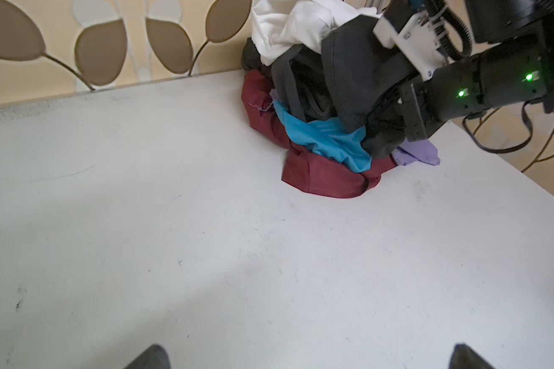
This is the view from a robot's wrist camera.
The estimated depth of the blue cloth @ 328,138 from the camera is 42.1 cm.
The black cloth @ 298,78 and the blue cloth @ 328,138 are 9.8 cm apart.
